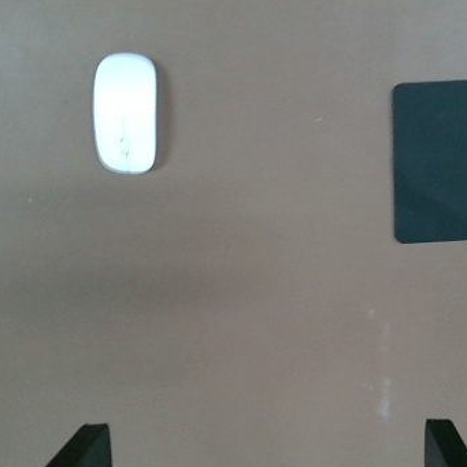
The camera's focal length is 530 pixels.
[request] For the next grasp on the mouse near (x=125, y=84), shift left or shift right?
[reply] Left
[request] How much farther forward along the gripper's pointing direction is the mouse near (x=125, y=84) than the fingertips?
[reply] Around 35.4cm
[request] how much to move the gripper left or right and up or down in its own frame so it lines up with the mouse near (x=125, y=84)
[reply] 16.0cm left; 17.1cm up
